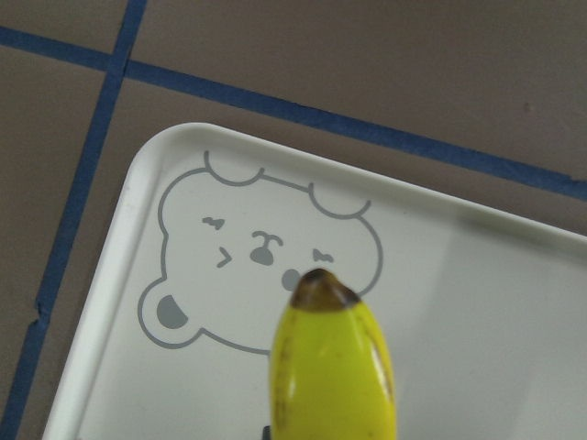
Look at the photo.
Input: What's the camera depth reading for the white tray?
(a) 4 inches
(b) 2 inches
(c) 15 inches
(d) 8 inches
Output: d
